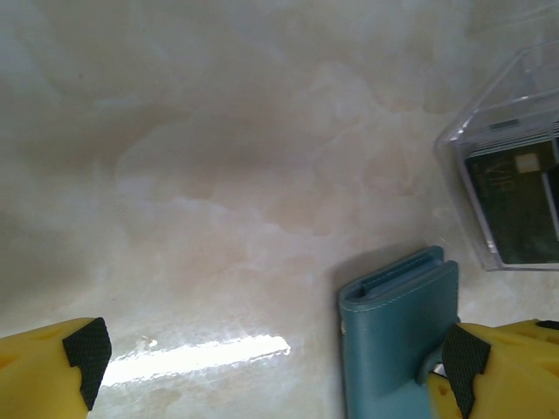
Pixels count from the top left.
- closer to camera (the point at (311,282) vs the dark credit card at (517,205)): the point at (311,282)
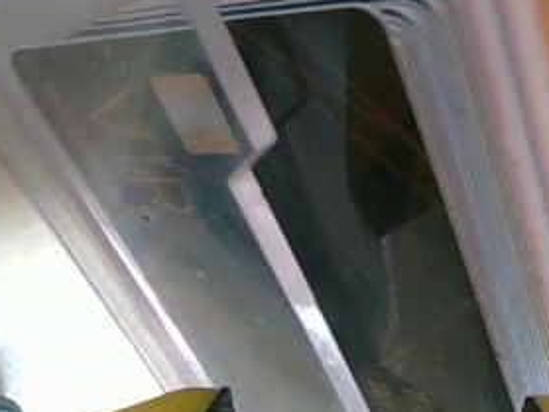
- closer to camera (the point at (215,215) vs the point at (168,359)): the point at (215,215)
